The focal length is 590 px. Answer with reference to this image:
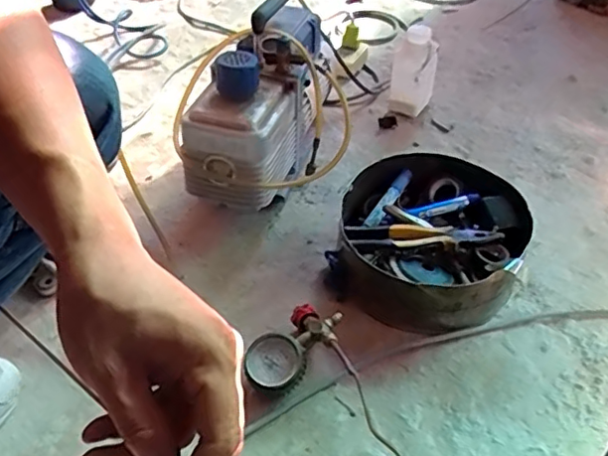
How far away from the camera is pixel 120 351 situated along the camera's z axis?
10.93 inches

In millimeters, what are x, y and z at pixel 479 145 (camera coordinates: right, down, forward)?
(318, -150, 1055)

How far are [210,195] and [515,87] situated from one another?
0.677 metres

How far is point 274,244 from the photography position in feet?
2.774

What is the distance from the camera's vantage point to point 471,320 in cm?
70.6

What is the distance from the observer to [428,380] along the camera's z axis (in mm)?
667

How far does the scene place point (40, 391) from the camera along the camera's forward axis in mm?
667

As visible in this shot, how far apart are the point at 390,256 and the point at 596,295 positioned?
28.2cm

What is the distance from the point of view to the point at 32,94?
34.9 centimetres

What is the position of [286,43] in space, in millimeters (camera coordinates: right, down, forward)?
(-24, -259, 825)

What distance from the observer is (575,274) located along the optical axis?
0.796 metres

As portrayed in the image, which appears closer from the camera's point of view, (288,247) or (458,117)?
(288,247)

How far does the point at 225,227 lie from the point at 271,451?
1.126 ft

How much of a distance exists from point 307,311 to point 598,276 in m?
0.408

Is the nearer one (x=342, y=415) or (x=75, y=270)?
(x=75, y=270)

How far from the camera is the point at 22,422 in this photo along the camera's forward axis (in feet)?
2.099

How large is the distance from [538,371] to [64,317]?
56.6 centimetres

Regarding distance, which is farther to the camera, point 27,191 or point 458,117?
point 458,117

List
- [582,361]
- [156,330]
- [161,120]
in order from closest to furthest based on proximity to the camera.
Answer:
1. [156,330]
2. [582,361]
3. [161,120]

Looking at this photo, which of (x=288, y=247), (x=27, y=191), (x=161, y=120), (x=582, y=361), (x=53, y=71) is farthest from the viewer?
(x=161, y=120)

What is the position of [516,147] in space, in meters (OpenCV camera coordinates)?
(0.371, -0.141, 1.015)

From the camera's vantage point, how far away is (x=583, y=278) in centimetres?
78.8

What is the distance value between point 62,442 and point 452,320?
45.3 cm
